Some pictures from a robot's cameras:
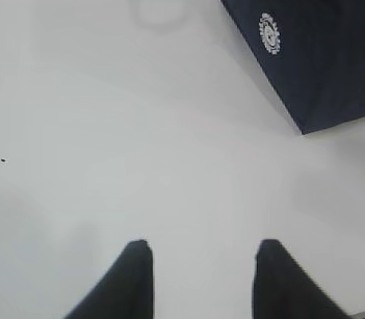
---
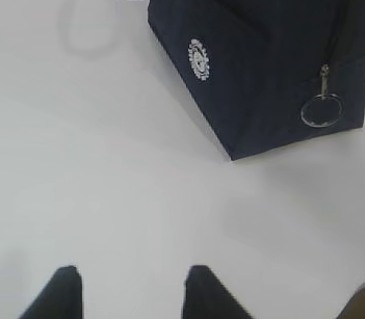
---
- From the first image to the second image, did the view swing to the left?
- no
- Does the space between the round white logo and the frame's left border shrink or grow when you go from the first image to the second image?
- shrink
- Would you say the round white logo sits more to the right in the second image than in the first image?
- no
